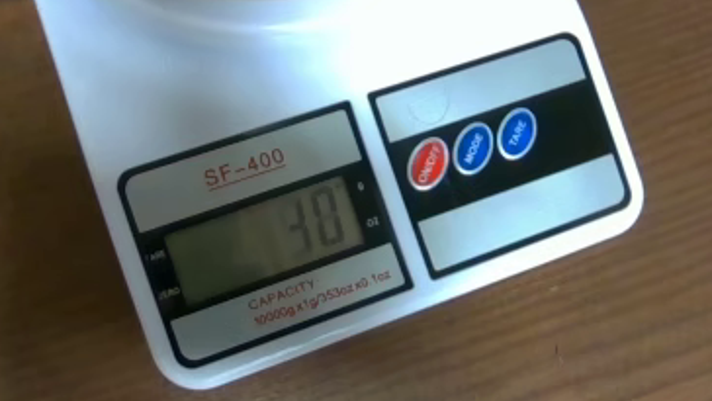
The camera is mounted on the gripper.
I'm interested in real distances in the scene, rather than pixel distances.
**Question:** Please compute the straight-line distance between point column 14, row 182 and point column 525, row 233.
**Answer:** 149 mm

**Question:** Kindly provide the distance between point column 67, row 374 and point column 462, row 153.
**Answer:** 127 mm

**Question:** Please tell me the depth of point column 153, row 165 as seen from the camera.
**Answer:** 164 mm

